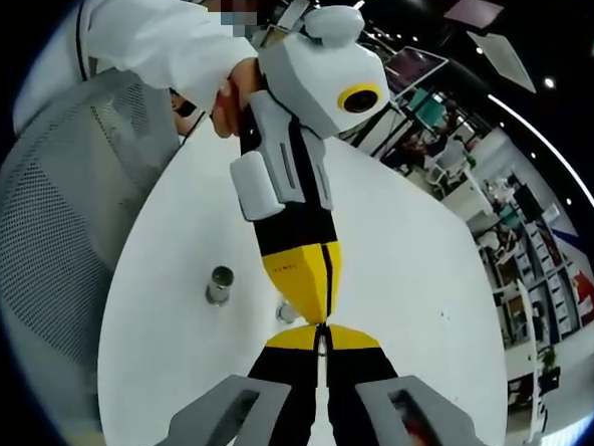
How far away does the point at (238, 304) sit from the point where this was shot (metres)? Roughly is fine.
about 0.22 m
Of the point at (457, 230) and the point at (396, 272), which lies nearer to the camera?
the point at (396, 272)
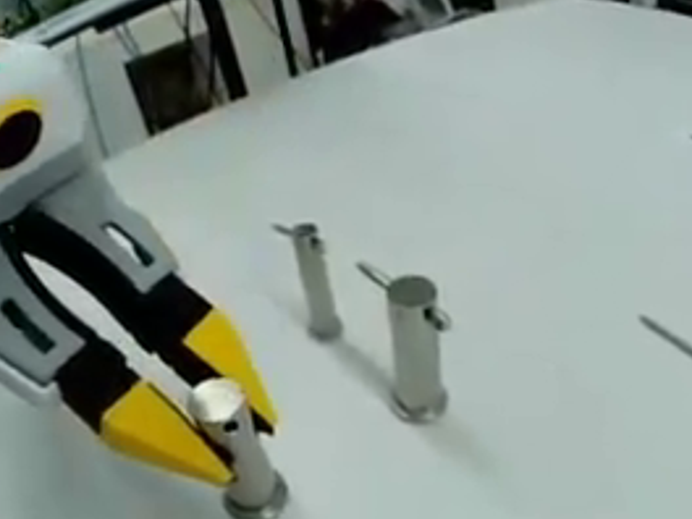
How far away does the point at (439, 190) sit from the point where this was shot (metres)? Roughly is fine.
about 0.40 m
Of the point at (431, 129) and the point at (321, 218), which lies nearer to the camera?
the point at (321, 218)
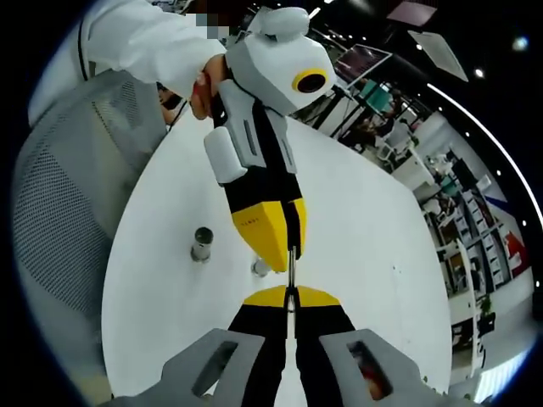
How far away does the point at (159, 125) sit from the point where this was shot (metres)? Roughly is fine.
about 0.26 m
Of the point at (385, 179) and the point at (134, 220), which lies nearer to the camera?
the point at (134, 220)
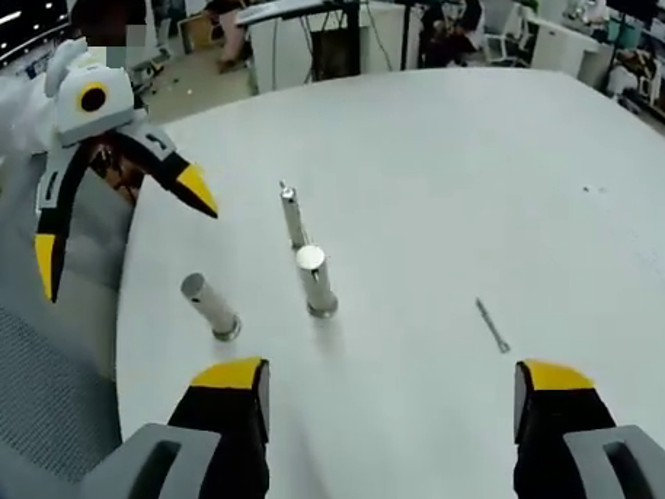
How far away does the point at (425, 96) sit from the point where this was shot (metres)? Roughly is fine.
about 0.51 m
Of the point at (262, 48) and the point at (483, 227), which lies nearer to the camera?
the point at (483, 227)
